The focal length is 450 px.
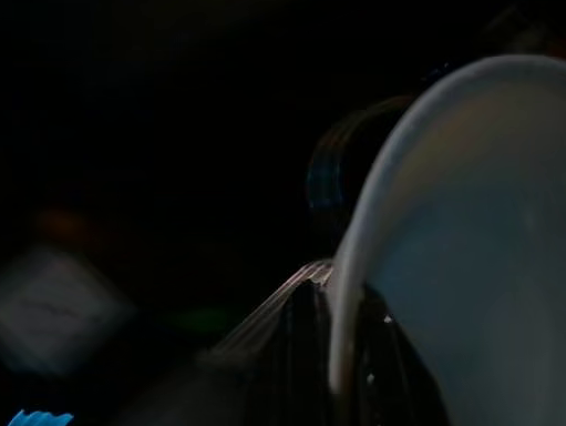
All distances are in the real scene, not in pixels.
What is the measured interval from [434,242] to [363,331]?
0.057 meters

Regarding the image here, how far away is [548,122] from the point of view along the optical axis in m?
0.125

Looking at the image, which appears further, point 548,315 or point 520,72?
point 548,315

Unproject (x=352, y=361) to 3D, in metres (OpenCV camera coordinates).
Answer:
(0.013, 0.026, 0.079)

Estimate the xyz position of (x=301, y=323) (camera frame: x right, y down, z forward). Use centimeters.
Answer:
(0.3, 2.0, 8.1)

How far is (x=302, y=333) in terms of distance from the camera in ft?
0.260

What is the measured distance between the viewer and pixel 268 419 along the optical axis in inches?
2.64

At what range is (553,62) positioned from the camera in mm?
115

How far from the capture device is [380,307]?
3.37 inches

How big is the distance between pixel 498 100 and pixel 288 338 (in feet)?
0.259

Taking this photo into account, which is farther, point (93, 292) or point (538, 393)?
point (93, 292)

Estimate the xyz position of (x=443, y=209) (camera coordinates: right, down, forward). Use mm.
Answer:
(45, -1, 125)

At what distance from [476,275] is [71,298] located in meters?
0.361

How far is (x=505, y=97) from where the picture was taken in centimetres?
11.1

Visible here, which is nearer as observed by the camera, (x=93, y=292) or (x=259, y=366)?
(x=259, y=366)

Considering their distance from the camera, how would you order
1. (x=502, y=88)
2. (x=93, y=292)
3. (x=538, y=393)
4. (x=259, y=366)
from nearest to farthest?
(x=259, y=366) → (x=502, y=88) → (x=538, y=393) → (x=93, y=292)

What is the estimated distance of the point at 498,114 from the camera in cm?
11.4

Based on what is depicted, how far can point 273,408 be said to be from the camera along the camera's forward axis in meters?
0.068

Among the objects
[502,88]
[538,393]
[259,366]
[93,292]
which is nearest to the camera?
[259,366]

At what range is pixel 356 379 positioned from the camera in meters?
0.075

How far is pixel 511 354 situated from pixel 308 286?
0.093 m

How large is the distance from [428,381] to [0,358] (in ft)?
1.283

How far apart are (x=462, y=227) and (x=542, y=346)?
5.6cm
